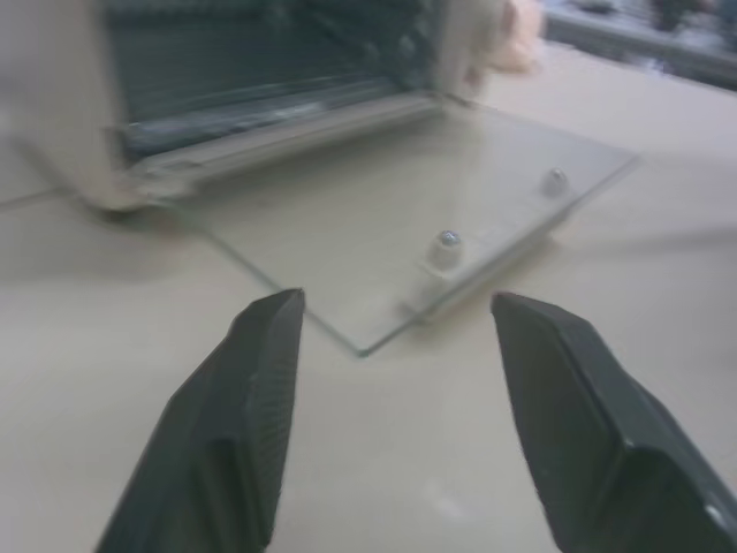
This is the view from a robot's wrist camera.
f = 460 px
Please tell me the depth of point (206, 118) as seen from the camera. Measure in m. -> ~0.239 m.
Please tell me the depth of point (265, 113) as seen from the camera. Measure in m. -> ~0.254 m.
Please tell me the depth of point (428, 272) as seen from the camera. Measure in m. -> ~0.208 m.
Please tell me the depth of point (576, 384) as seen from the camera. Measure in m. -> ~0.066 m.
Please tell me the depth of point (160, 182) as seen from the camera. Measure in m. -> ~0.202 m.
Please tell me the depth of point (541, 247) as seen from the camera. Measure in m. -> ~0.237 m.
